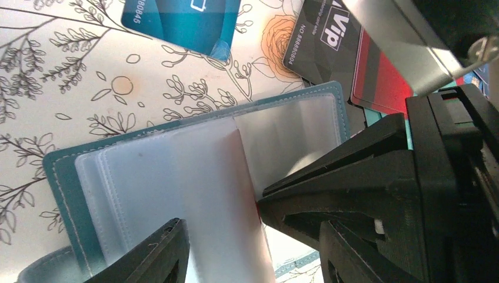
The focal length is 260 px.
Measuring the black card at (323, 41)'s sideways offset from the gripper along the camera's right-to-left axis, is it positive or negative? negative
Is pulling the black card at (323, 41) to the left in the photo a way to move it away from the teal card at (182, 20)? no
